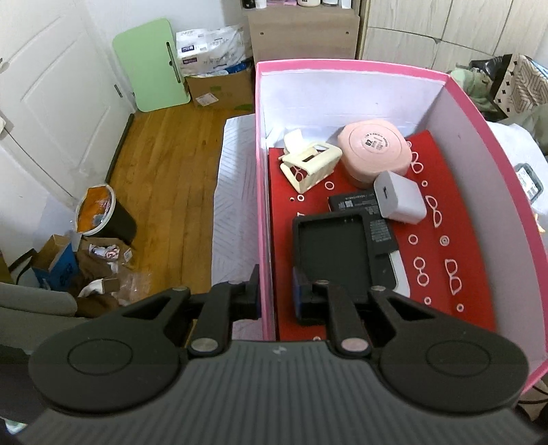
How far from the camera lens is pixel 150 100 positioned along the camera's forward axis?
1.361 meters

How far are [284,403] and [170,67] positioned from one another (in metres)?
1.545

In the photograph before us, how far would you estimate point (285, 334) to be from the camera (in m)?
0.166

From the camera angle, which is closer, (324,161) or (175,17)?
(324,161)

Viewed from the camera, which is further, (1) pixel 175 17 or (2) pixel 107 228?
(1) pixel 175 17

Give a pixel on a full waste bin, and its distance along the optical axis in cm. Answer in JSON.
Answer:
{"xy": [102, 212], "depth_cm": 80.3}

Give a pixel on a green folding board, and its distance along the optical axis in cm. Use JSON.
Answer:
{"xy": [150, 65], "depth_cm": 115.2}

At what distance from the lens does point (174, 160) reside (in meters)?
1.198

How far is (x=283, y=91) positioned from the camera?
222 millimetres

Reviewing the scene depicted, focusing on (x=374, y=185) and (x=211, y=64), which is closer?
(x=374, y=185)

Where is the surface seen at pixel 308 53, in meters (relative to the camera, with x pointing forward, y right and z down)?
(0.940, 0.134, -0.672)

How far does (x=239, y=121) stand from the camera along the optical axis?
12.15 inches

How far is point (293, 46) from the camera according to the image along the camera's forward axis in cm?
90.5

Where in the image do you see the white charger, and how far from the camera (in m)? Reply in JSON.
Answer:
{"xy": [399, 198], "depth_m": 0.196}

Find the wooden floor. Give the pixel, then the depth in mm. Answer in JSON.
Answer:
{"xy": [164, 178], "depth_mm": 1150}

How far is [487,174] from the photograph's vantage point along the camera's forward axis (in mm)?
168

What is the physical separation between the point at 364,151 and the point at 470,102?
123 millimetres

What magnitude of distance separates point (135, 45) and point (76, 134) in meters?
0.590

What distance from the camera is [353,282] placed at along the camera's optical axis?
0.565ft

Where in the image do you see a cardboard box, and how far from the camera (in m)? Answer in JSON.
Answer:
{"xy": [219, 91], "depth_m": 1.217}

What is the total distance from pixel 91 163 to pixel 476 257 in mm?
1437

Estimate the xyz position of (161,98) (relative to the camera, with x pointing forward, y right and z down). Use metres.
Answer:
(1.355, -0.710, -0.693)
